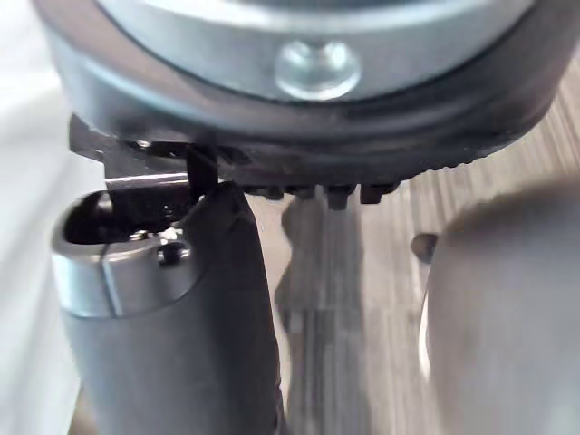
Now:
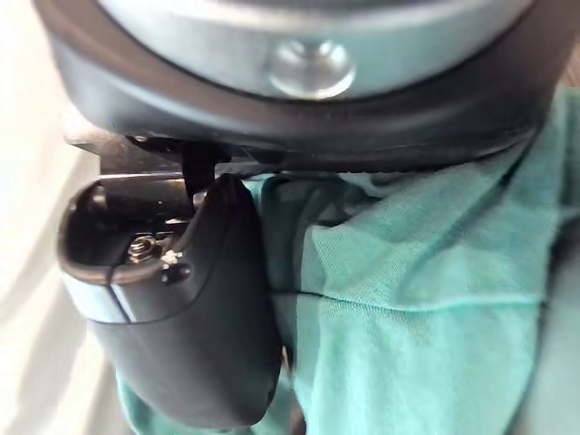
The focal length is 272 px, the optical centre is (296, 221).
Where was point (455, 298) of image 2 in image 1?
out of view
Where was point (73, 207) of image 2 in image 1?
on the gripper
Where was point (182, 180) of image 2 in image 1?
moved
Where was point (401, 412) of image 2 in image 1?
out of view
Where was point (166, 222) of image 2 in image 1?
moved
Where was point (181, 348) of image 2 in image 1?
moved
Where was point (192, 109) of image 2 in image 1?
moved
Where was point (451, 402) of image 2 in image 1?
out of view
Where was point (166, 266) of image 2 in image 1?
moved
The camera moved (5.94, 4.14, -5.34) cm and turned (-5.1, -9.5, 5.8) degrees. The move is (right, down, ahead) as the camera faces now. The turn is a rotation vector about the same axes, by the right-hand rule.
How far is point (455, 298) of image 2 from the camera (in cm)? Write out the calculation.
Same point in image 1: out of view, so can't triangulate
Depth by eye ≈ 6.1 cm
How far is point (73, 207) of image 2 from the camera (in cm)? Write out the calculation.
Same point in image 1: it moves with the camera, so can't triangulate
Depth by eye ≈ 5.8 cm
